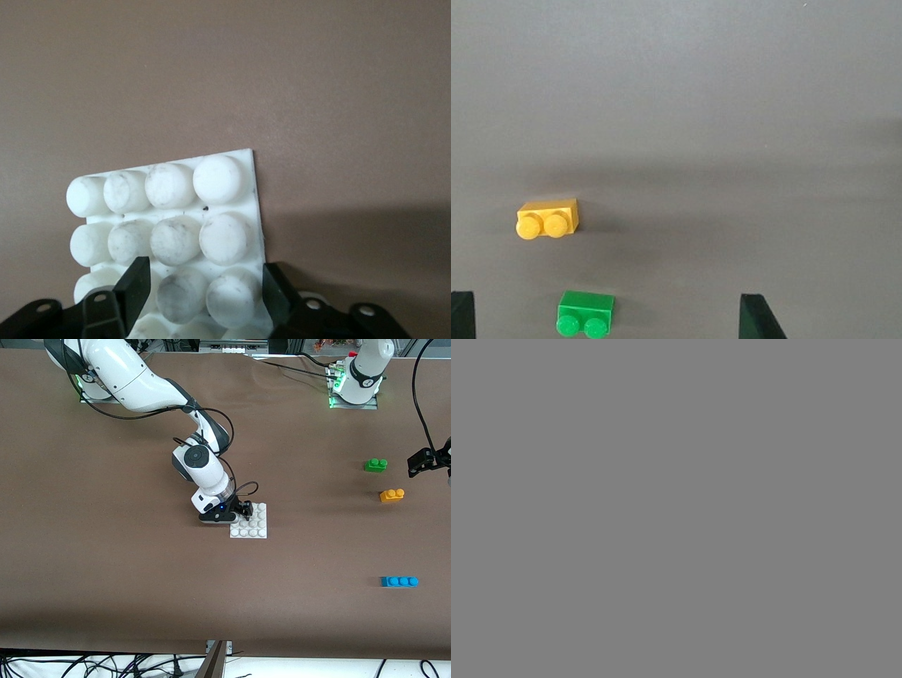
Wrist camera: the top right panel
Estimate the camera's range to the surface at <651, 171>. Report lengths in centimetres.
54.0 centimetres
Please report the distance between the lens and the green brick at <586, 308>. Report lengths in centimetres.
53.5 centimetres
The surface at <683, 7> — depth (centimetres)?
50.1 centimetres
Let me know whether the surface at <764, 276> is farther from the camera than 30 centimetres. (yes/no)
yes
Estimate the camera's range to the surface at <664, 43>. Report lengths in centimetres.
50.9 centimetres
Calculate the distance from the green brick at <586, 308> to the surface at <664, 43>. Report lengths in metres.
0.322 metres
